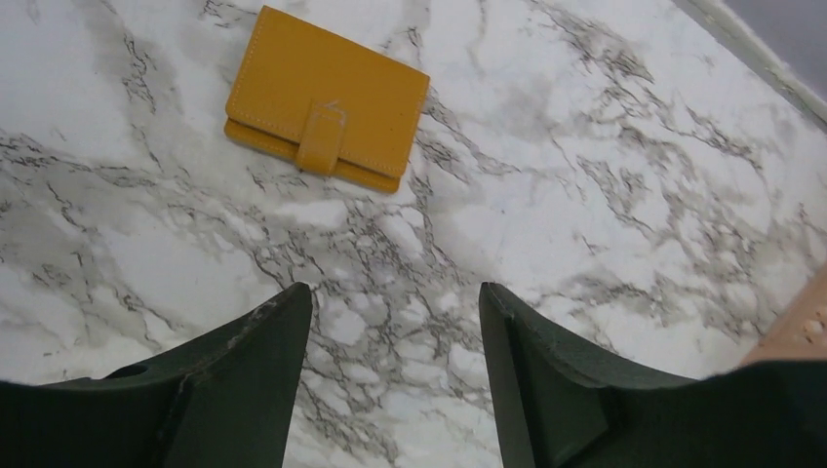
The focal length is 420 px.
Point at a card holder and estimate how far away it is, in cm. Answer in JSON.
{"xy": [326, 99], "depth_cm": 23.8}
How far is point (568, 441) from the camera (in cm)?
6.8
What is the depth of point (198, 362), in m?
0.08
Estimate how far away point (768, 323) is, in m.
0.38
